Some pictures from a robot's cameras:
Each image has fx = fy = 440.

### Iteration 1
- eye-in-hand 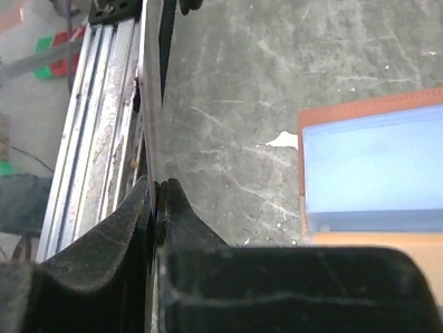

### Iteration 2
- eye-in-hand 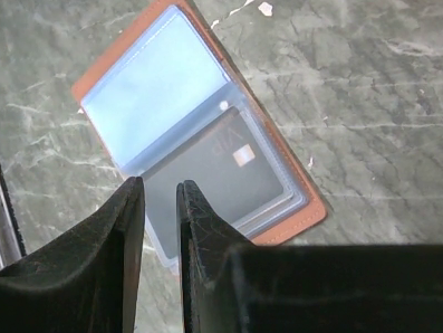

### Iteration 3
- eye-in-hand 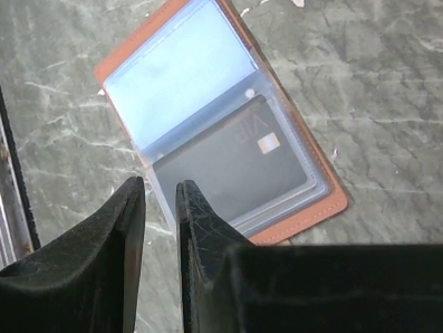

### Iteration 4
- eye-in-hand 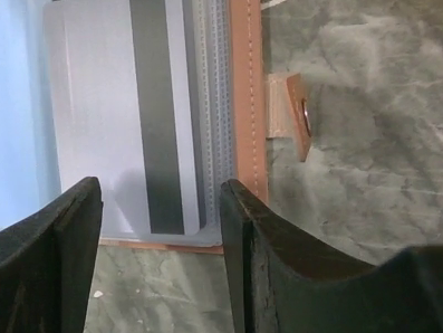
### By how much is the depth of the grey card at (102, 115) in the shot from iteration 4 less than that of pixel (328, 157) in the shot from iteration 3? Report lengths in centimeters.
7.7 cm

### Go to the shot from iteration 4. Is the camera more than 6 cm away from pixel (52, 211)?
Yes

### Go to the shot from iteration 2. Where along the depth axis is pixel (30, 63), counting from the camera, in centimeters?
Roughly 32.5 cm

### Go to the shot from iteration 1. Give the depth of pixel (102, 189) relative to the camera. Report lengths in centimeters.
Roughly 38.5 cm

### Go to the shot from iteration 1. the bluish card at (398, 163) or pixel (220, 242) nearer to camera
Pixel (220, 242)

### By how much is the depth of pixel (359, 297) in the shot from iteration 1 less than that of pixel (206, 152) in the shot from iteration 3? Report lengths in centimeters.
22.6 cm

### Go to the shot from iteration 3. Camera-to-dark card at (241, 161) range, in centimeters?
Roughly 25.0 cm

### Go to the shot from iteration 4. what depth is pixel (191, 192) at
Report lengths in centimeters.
Roughly 16.0 cm

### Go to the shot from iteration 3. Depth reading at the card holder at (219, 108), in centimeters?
Roughly 25.6 cm

